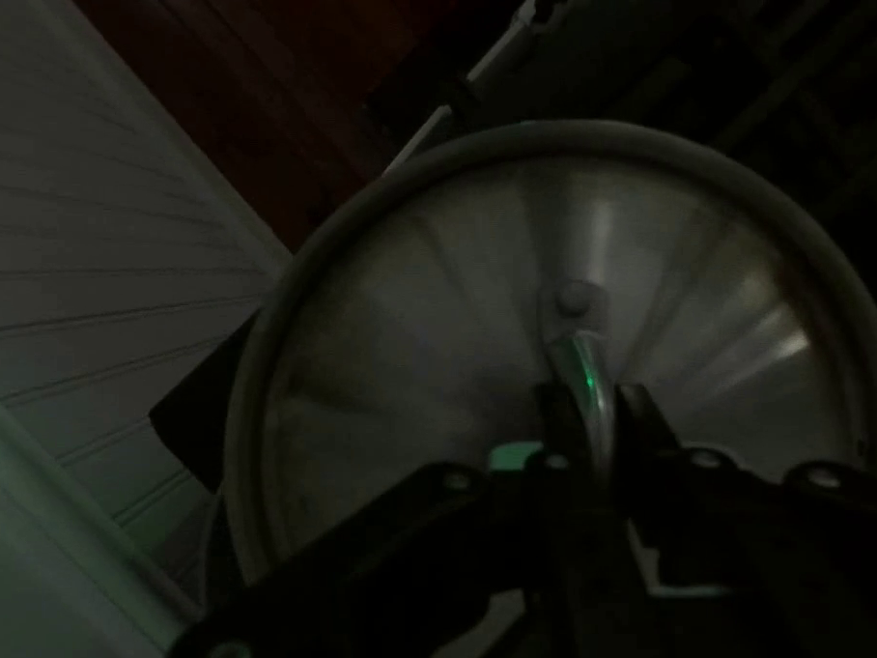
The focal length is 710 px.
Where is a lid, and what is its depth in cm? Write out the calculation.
Location: (420, 300)
Endpoints: (238, 374), (862, 282)
Size in pixels = √((862 − 238)² + (374 − 282)²) = 631 px
True size ≈ 16.8 cm
Distance from the camera = focal length × true size ÷ size in pixels = 710 × 16.8 ÷ 631 = 18.9 cm
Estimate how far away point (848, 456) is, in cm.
18.7
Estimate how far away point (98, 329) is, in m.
0.522
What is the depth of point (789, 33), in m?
0.292
